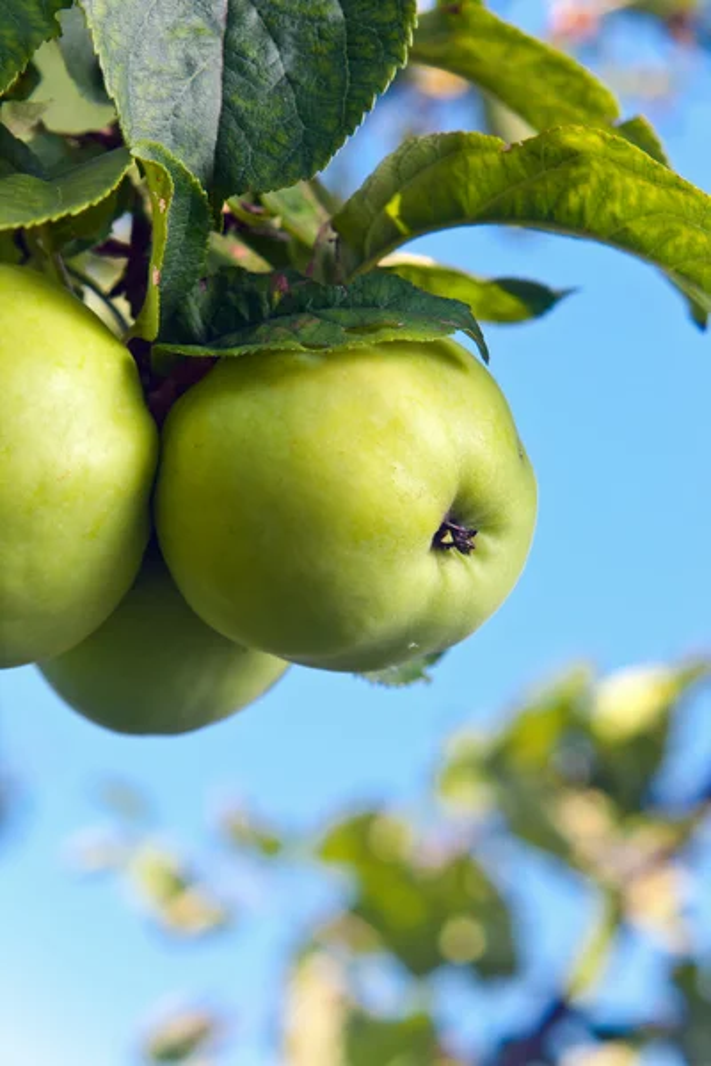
Prompt: Is the point at column 221, row 688 at a shallower depth than the green apple near column 345, row 501?
Response: No

Prompt: How far would I have to move to get from the green leaf near column 311, row 313 to the sunlit leaf near column 171, row 237 in a straight line in cm? Just the number.
Response: 3.5

Prompt: What distance is the green leaf near column 311, row 313 from the camera at in cm? Just the number.
Response: 35.3

Prompt: whats closer to the camera the point at column 173, row 212 or the point at column 391, row 180
Response: point at column 173, row 212

Prompt: I'd like the distance from the camera to the sunlit leaf near column 171, row 237. Answer in cm. Just the number.
Response: 33.3

Prompt: How much distance lies between the green apple near column 345, row 501 and the point at column 391, row 180, point to point in cm? Just the number.
Response: 7.9

Prompt: camera to the point at column 207, row 25 distance pls
Answer in cm. Just the number.
Response: 33.1

Prompt: Give me the direct distance from the point at column 221, row 688 to the point at column 207, row 25. Answer in cm. Just the number.
Response: 15.5

